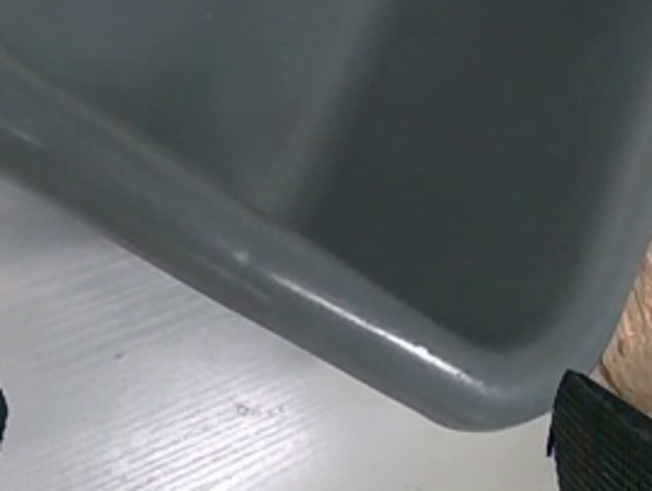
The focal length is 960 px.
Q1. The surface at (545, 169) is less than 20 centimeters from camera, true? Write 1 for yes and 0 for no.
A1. 0

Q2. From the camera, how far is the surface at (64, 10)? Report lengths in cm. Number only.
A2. 31

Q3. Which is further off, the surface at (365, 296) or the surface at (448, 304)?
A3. surface at (448, 304)

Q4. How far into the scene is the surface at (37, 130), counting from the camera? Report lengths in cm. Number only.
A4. 17

